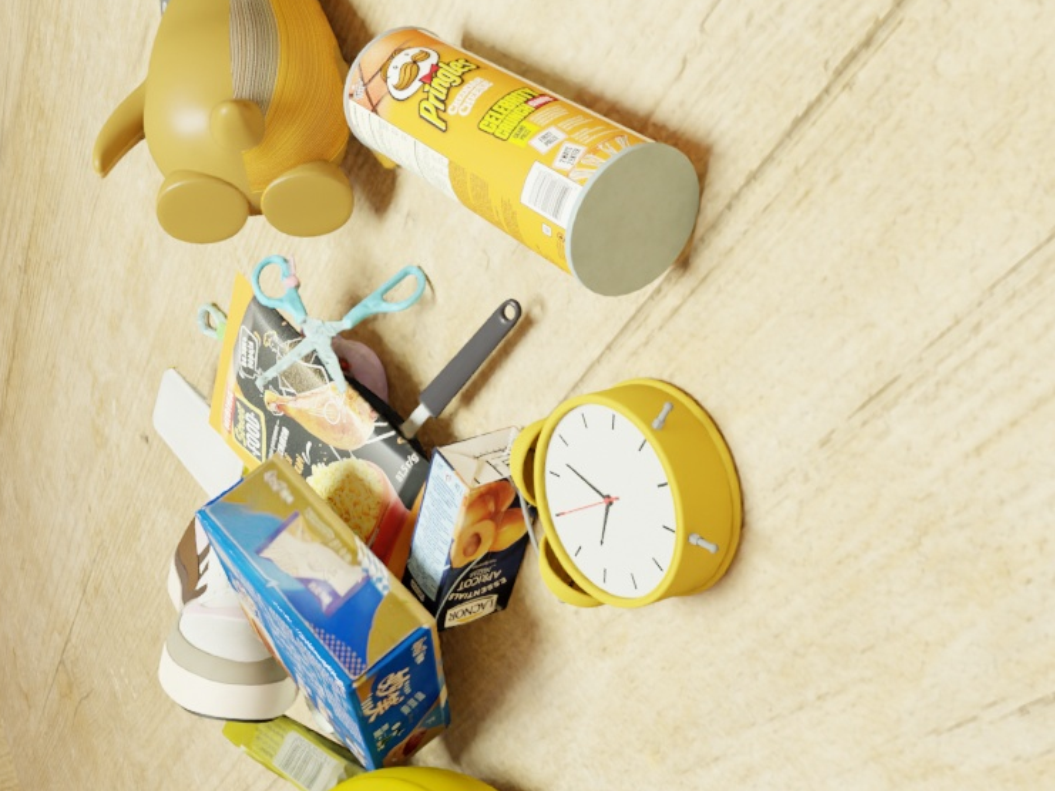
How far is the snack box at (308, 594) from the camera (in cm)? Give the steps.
Opposite edges: (231, 487), (432, 738)
Physical size parallel to the image plane ≈ 21.0 cm
Size in the image = √((432 - 231)² + (738 - 487)²) = 322 px
Focal length ≈ 1310 px
Distance = focal length · physical size / size in the image = 1310 · 21.0 / 322 = 85.4 cm
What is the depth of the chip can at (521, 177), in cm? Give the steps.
Opposite edges: (344, 83), (687, 244)
Physical size parallel to the image plane ≈ 19.7 cm
Size in the image = √((687 - 344)² + (244 - 83)²) = 379 px
Distance = focal length · physical size / size in the image = 1310 · 19.7 / 379 = 68.1 cm
